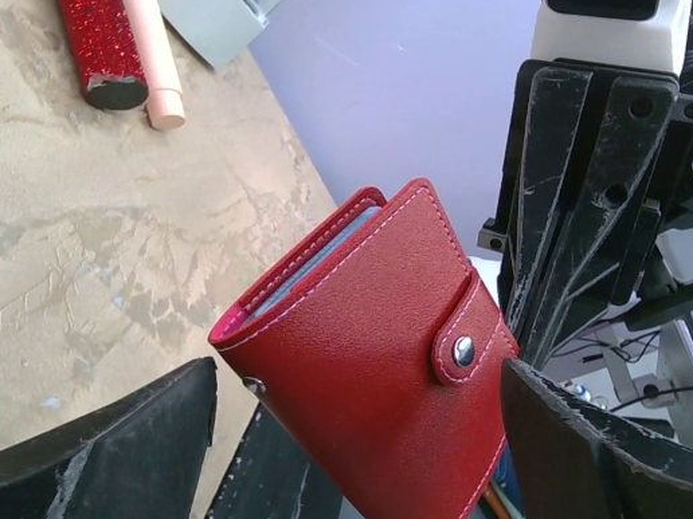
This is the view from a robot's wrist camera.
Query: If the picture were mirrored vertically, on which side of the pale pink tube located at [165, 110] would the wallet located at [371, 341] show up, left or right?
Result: Right.
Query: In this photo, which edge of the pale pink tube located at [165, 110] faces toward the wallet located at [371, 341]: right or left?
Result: Right.
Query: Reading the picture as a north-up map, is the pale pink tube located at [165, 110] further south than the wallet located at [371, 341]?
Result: No.
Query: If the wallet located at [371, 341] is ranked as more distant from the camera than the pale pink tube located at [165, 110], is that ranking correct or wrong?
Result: Wrong.
